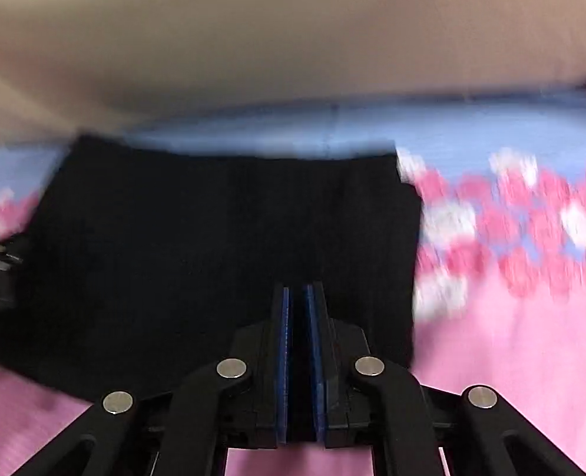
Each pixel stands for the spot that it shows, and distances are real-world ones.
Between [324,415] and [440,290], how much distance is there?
0.14 meters

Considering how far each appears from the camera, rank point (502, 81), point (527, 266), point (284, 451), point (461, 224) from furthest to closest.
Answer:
point (502, 81)
point (461, 224)
point (527, 266)
point (284, 451)

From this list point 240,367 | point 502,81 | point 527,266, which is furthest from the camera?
point 502,81

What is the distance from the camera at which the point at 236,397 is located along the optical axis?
7.6 centimetres

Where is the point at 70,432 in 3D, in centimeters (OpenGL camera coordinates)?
(-4.4, -4.0, -5.6)

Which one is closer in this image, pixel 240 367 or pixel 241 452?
pixel 240 367

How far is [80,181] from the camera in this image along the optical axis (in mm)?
233

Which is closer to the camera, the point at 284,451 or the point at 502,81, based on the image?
the point at 284,451

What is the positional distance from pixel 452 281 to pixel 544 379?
0.256 feet

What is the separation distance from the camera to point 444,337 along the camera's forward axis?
0.562ft

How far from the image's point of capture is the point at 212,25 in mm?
206

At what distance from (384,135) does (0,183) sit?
507 millimetres

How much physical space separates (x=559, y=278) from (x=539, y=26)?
17.4 centimetres

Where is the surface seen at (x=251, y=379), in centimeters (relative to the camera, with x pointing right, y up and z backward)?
(-0.9, -3.2, -7.9)

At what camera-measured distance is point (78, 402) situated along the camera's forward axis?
173 mm

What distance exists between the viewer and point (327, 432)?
6.6 cm

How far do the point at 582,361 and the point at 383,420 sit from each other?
156 mm

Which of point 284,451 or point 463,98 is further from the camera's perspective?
point 463,98

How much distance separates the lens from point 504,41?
203mm

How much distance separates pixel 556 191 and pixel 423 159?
10.5 centimetres

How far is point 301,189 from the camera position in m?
0.20

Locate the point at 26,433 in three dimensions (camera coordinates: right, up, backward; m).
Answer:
(-0.165, -0.127, -0.158)

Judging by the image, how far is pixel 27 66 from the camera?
26.1 cm
